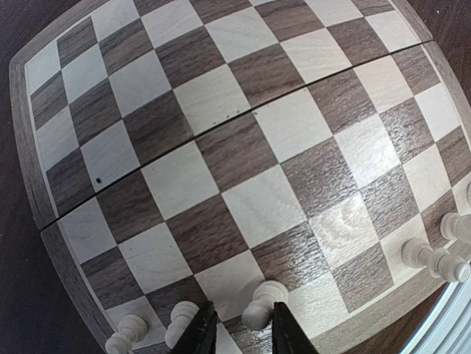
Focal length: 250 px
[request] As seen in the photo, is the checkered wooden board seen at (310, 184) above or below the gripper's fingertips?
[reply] Above.
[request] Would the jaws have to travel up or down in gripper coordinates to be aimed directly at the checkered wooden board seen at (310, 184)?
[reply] Up.
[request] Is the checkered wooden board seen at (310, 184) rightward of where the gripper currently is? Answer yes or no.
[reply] yes
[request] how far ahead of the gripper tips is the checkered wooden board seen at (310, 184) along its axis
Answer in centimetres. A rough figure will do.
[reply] Approximately 4 centimetres.
